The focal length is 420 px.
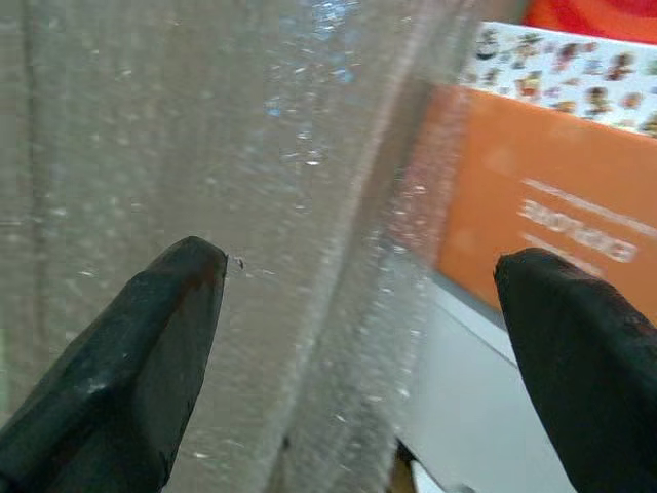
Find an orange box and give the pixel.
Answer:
(555,225)

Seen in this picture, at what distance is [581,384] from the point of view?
0.224ft

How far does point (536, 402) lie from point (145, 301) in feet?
0.25

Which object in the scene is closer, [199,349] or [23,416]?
[23,416]

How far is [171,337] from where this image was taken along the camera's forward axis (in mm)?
66

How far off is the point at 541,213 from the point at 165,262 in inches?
10.08

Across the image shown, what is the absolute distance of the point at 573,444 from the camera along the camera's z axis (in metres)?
0.07

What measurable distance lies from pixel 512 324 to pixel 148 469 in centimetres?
7.7

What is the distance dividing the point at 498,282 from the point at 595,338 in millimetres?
38

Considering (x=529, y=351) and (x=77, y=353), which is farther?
(x=529, y=351)

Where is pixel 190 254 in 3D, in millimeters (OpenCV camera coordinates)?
(-28, 3, 82)

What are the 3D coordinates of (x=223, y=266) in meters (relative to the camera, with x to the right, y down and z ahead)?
(-0.024, 0.006, 0.092)

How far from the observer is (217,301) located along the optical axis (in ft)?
0.30

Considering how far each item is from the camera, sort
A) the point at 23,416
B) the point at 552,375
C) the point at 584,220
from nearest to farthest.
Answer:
the point at 23,416
the point at 552,375
the point at 584,220

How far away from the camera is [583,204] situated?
252 millimetres

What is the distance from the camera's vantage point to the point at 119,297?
0.215 ft

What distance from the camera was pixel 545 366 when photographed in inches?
3.13

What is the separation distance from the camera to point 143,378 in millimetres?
57
